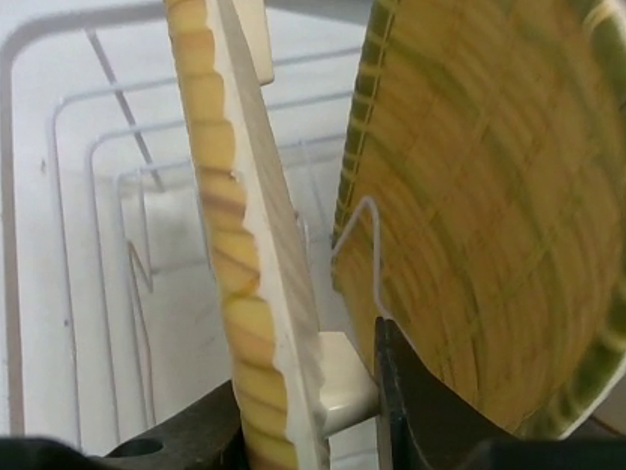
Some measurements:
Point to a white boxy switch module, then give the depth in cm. white boxy switch module not visible
